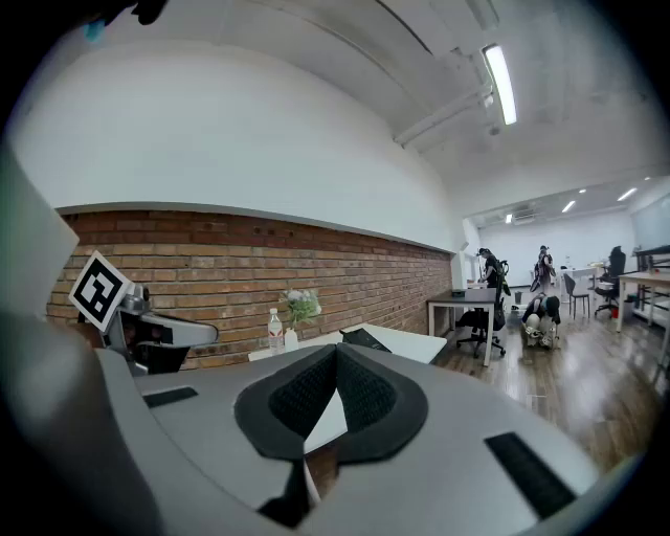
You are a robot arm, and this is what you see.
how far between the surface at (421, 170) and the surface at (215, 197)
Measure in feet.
9 ft

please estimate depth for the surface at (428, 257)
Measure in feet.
7 ft

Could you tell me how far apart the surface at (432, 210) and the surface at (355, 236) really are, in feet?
5 ft

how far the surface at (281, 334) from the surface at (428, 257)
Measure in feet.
7 ft

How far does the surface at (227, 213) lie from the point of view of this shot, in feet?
2 ft

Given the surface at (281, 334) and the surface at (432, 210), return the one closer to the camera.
the surface at (281, 334)

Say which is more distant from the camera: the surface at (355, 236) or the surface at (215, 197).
the surface at (355, 236)

